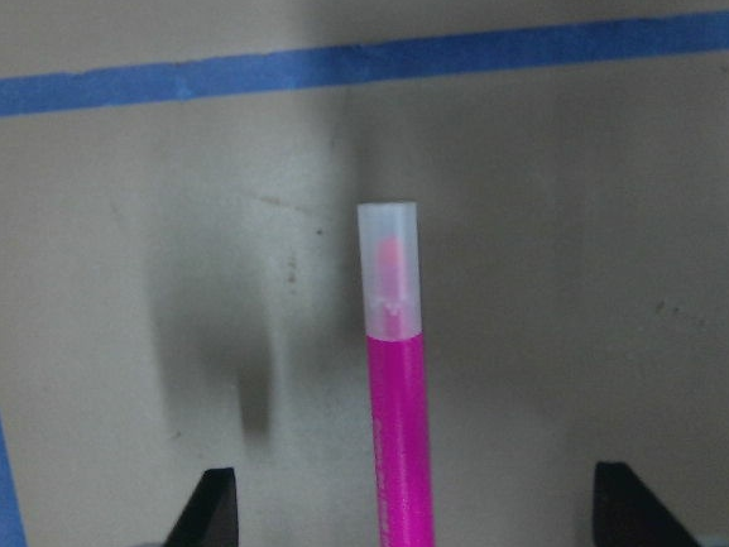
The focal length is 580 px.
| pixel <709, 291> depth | 0.160 m |
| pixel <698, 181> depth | 0.153 m |
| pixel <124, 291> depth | 0.164 m |
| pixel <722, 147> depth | 0.151 m |
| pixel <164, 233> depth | 0.161 m |
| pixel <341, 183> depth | 0.157 m |
